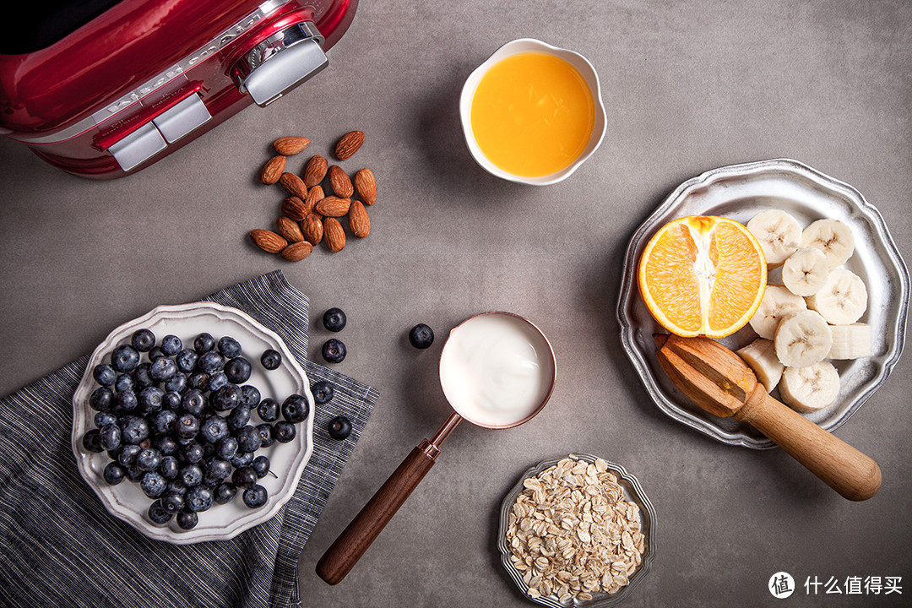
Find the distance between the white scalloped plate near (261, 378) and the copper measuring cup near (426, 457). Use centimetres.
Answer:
11.4 cm.
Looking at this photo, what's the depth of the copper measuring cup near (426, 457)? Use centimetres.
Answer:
44.3 cm.
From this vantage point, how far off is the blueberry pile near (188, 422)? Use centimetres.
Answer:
42.1 cm.
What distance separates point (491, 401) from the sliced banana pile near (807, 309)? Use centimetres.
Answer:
21.9 cm.
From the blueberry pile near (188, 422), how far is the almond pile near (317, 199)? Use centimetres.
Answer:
16.6 cm.
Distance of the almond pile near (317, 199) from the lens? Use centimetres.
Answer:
48.1 cm.
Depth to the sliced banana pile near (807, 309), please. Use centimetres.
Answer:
46.9 cm.
